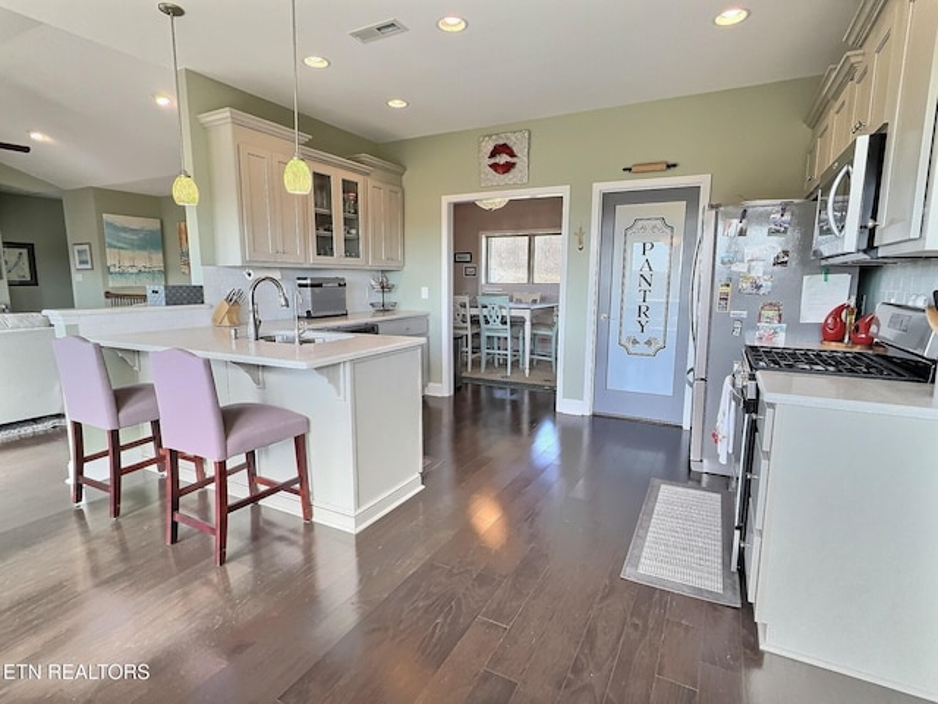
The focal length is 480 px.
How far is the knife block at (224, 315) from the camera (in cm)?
346.5
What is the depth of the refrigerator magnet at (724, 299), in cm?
304.1
